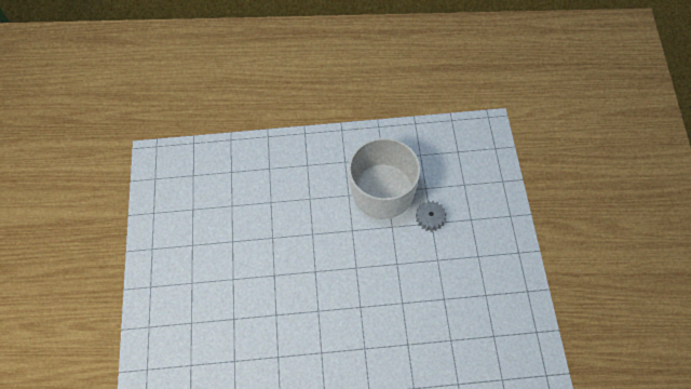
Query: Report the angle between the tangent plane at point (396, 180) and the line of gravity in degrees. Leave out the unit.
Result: 90
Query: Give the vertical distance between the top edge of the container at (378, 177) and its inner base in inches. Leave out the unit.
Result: 2.0
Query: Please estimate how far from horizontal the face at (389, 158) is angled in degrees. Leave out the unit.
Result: 85
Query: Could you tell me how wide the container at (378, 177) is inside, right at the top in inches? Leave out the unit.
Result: 2.9
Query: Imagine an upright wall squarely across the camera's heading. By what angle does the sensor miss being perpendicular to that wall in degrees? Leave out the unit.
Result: 28
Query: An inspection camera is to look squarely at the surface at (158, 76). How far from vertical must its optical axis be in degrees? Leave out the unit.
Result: 0
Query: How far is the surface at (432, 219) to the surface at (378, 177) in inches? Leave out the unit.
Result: 3.3
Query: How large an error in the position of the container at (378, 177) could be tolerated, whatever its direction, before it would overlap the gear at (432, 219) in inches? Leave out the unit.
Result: 0.4
